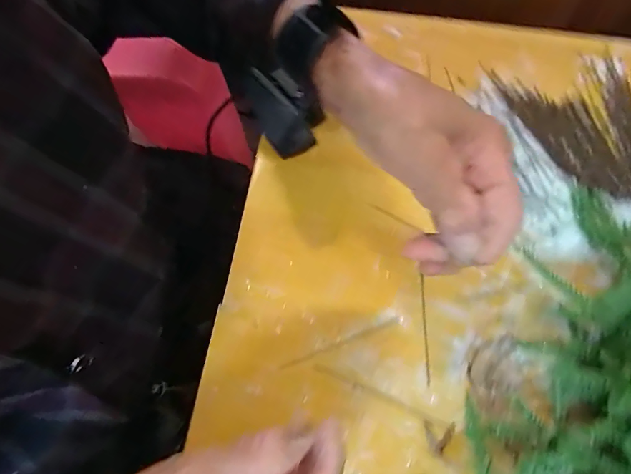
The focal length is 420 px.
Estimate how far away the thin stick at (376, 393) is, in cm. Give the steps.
Opposite edges: (316, 365), (449, 426)
Real size ≈ 10.1 cm
Size in pixels = √((449 - 316)² + (426 - 365)²) = 146 px
Distance = focal length × real size / size in pixels = 420 × 10.1 / 146 = 29.1 cm
